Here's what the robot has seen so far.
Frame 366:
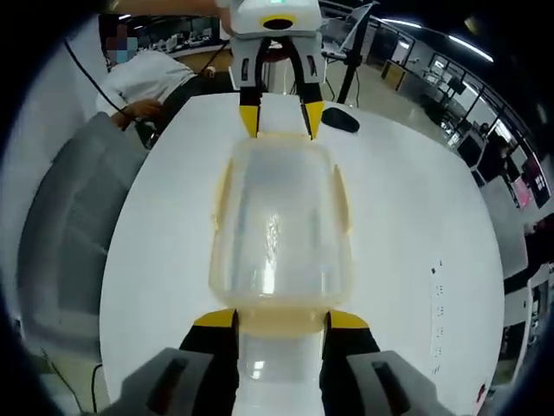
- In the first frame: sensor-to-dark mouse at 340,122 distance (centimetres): 37.4
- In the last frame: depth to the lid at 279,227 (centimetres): 20.5
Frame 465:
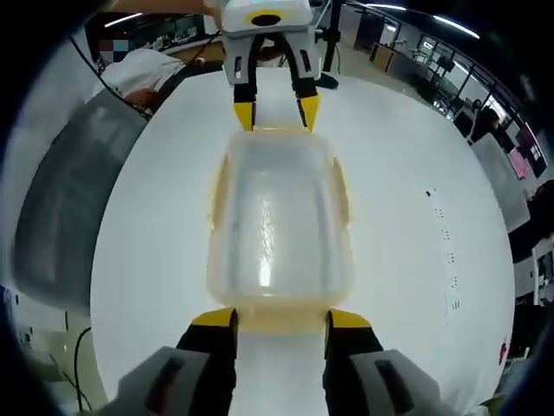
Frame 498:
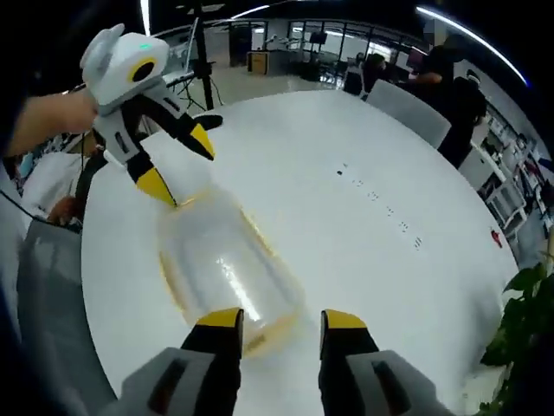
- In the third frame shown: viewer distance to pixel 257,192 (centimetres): 31.5
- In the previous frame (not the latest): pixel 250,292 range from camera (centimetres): 18.2
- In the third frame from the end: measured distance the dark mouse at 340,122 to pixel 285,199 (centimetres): 29.8
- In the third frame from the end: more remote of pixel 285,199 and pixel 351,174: pixel 351,174
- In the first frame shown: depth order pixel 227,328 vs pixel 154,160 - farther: pixel 154,160
